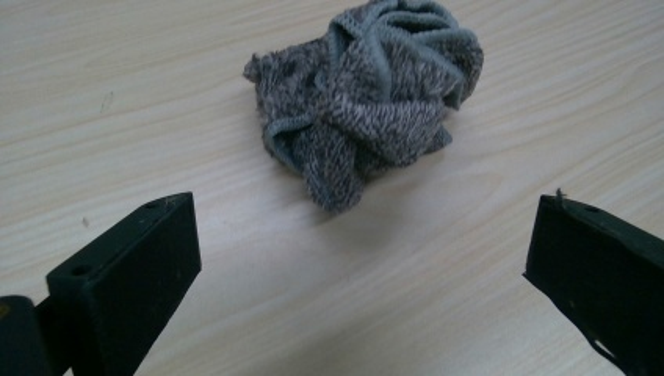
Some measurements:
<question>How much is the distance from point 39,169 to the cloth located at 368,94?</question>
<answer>18.7 cm</answer>
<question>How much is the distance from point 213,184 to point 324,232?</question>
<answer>6.6 cm</answer>
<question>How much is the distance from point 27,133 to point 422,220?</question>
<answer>23.1 cm</answer>
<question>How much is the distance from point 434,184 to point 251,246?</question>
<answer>10.2 cm</answer>
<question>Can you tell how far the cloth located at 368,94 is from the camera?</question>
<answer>12.1 cm</answer>
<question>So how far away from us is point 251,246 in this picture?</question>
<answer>16.7 cm</answer>
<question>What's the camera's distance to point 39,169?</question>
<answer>18.6 cm</answer>
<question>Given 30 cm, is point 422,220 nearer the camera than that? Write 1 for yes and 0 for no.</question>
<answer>1</answer>
